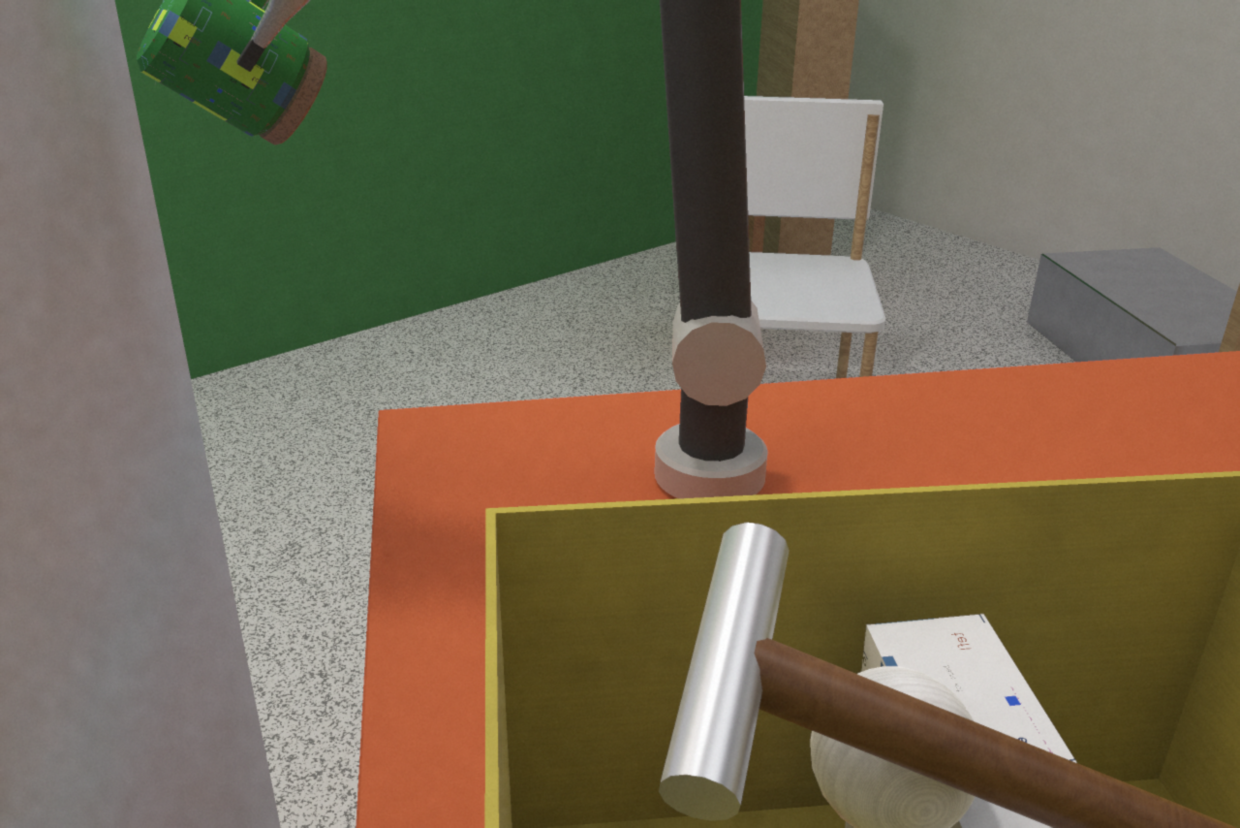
(1) What's the depth of the hammer at (857, 717) in this frame?
(A) 37.5 centimeters
(B) 20.3 centimeters
(C) 11.1 centimeters
Solution: A
(2) Tell me which of point (577, 766) and the jar at (213, 76) sits nearer to the lens.
(A) the jar at (213, 76)
(B) point (577, 766)
Solution: B
(3) How much distance separates the camera from point (233, 375)?
(A) 523.3 centimeters
(B) 876.6 centimeters
(C) 312.4 centimeters
Solution: C
(4) Of the two, point (927, 77) and point (692, 482), which one is farther back?
(A) point (692, 482)
(B) point (927, 77)
Solution: B
(5) Distance from camera: which is greater, point (1068, 601) or point (662, 354)?
(A) point (1068, 601)
(B) point (662, 354)
Solution: B
(6) Tell me the distance between the jar at (213, 76) and the hammer at (857, 717).
(A) 63.8 centimeters
(B) 100.0 centimeters
(C) 40.7 centimeters
Solution: A
(7) How far apart, point to point, are point (233, 375) and point (662, 354)?
(A) 202.3 centimeters
(B) 126.2 centimeters
(C) 519.9 centimeters
(D) 324.3 centimeters
Solution: B
